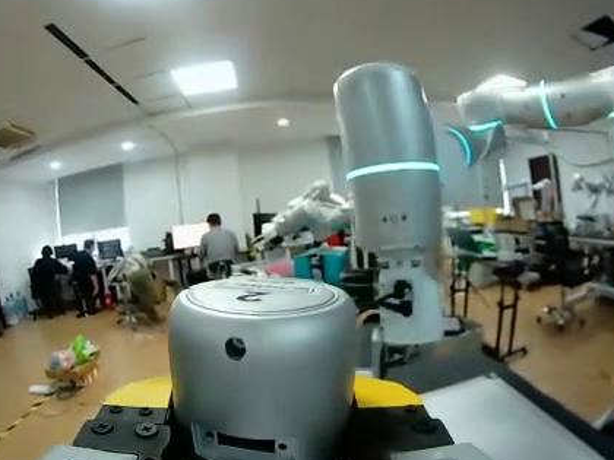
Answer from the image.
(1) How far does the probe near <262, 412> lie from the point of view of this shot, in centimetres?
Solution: The probe near <262, 412> has a depth from the camera of 6.1cm.
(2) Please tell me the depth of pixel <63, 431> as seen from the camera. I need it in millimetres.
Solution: The camera sees pixel <63, 431> at a depth of 1102mm.
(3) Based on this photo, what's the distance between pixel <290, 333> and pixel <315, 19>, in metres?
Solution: Pixel <315, 19> lies at a distance from pixel <290, 333> of about 2.626m.
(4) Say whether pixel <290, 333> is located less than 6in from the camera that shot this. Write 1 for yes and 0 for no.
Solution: 1
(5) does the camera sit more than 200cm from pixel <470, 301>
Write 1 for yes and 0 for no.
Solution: 1
